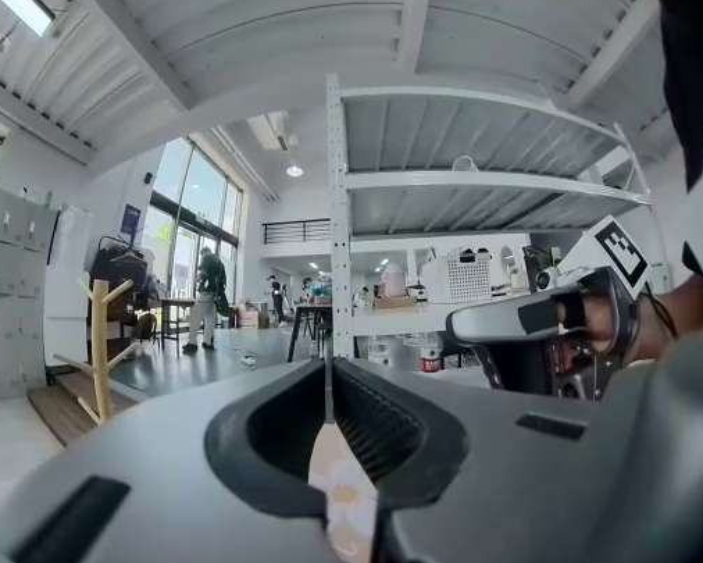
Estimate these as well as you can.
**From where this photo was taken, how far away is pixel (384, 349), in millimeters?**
899

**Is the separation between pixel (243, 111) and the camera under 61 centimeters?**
No.

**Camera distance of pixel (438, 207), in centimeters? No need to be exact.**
86

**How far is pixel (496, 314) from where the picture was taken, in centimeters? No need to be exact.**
14

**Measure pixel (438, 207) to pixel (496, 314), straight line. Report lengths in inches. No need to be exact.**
33

